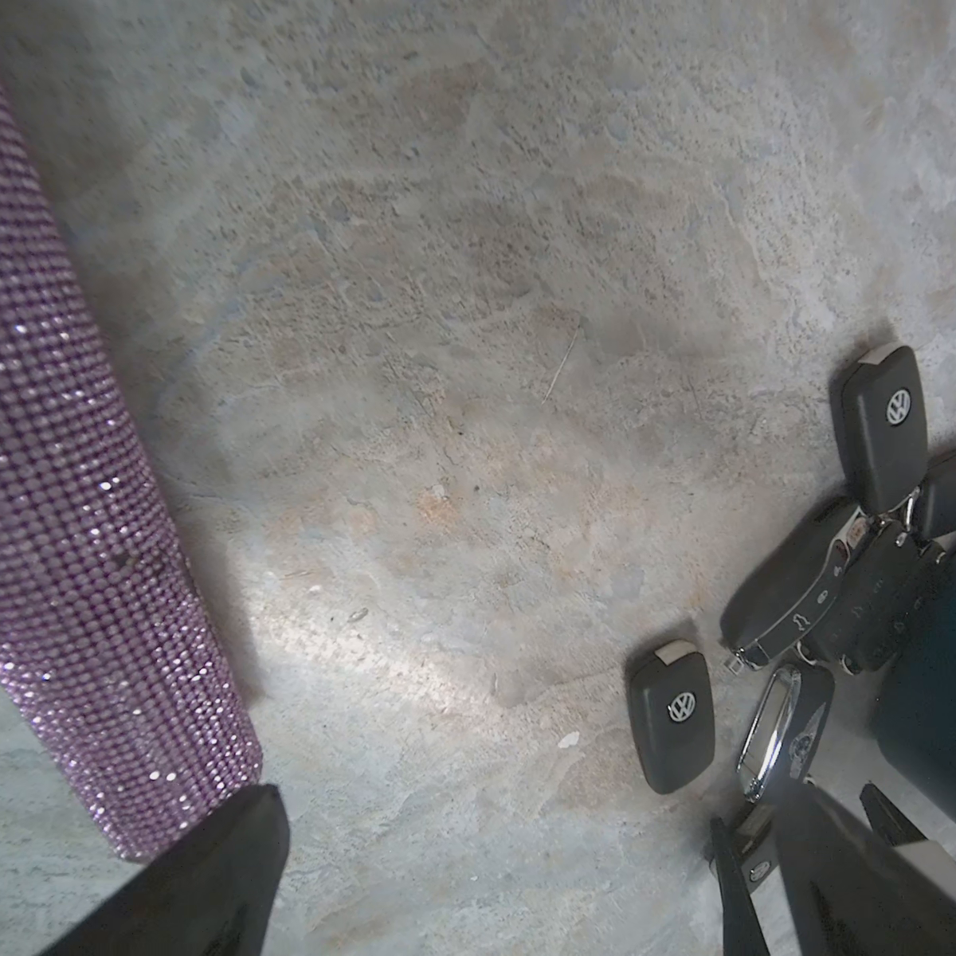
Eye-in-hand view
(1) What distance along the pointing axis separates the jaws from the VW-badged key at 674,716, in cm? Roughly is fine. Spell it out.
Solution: Nine centimetres.
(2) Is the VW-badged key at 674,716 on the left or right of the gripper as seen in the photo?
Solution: Right.
